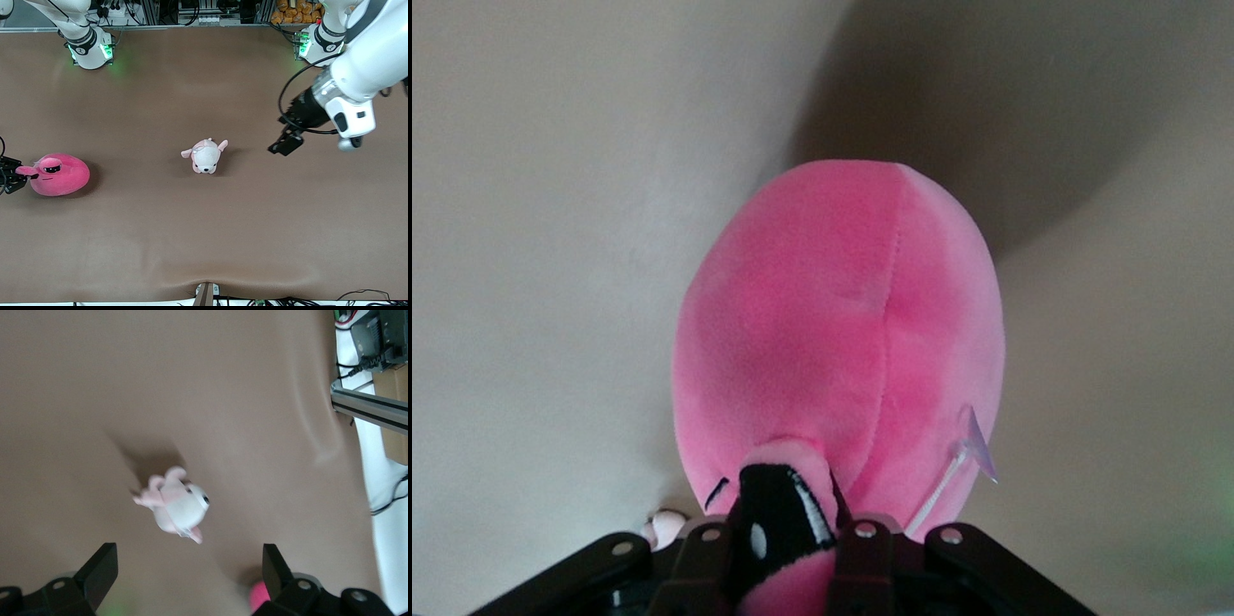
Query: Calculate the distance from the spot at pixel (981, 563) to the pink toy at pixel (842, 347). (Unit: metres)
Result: 0.063 meters or so.
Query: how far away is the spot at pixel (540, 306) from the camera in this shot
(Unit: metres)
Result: 0.386 meters from the camera.
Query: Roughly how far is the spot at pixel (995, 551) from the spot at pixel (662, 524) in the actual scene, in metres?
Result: I get 0.616 meters.
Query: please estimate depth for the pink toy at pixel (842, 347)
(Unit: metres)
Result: Close to 0.140 meters.
